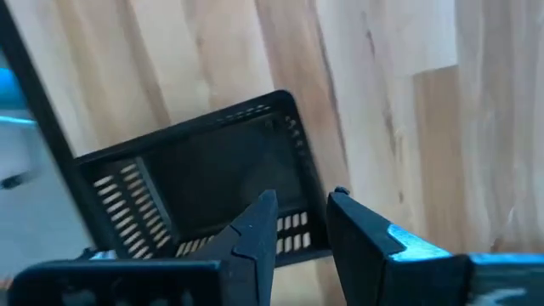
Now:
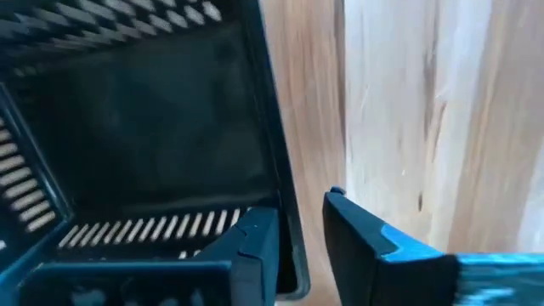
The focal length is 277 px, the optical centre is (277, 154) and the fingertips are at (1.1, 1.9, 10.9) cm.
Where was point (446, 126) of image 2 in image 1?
[405, 149]
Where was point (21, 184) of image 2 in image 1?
[153, 218]
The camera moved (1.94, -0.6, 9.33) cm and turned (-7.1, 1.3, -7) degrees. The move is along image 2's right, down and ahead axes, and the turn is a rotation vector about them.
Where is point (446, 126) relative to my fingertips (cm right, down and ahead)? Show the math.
In image 1: (405, 149)
Lens distortion: small
Corrected for the turn = (405, 149) rotated by (7.1, -1.3, 7) degrees = (400, 130)
Disparity in x = 400 - 446 = -46 px
Pixels from centre = 400 - 277 = 123 px
Depth = (focal length · move right - pixels from centre · move ahead) / disparity = (277 · 1.94 - 123 · 9.33) / (-46) = (537.38 - 1147.59) / (-46) = -610.21 / (-46) = 13.3 cm
Right of the camera = (x - centre x) · depth / focal length = (446 - 277) · 13.3 / 277 = 8.1 cm
Down from the camera = (y - centre y) · depth / focal length = (126 - 154) · 13.3 / 277 = -1.3 cm
Offset = (right, down, depth) - fingertips = (8.1, -1.3, 13.3) - (1.1, 1.9, 10.9) = (7.0, -3.2, 2.4) cm
Between the fingers? no
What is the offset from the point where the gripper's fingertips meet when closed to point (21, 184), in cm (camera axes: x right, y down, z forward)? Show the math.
In image 1: (153, 218)
Lens distortion: small
Corrected for the turn = (153, 218) rotated by (7.1, -1.3, 7) degrees = (143, 168)
Disparity in x = 143 - 21 = 122 px
Pixels from centre = 143 - 277 = -134 px
Depth = (focal length · move right - pixels from centre · move ahead) / disparity = (277 · 1.94 - (-134) · 9.33) / 122 = (537.38 - (-1250.22)) / 122 = 1787.6 / 122 = 14.7 cm
Right of the camera ≈ -13.8 cm
Down from the camera ≈ 1.6 cm
Offset = (right, down, depth) - fingertips = (-13.8, 1.6, 14.7) - (1.1, 1.9, 10.9) = (-14.9, -0.3, 3.8) cm
Between the fingers? no
